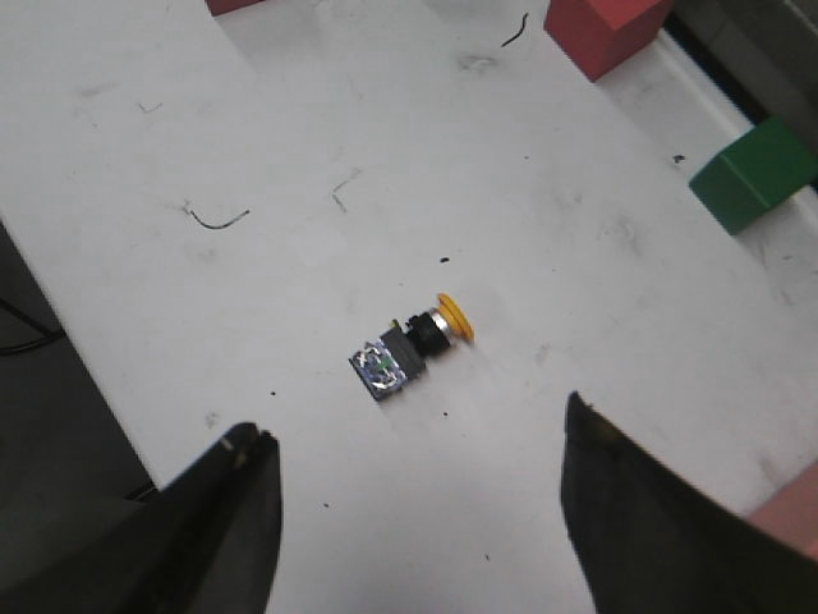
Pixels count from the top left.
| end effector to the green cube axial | 302 mm |
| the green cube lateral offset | right by 221 mm |
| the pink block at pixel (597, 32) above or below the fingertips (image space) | above |
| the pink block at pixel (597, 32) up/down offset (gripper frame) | up by 85 mm |
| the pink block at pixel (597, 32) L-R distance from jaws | right by 123 mm |
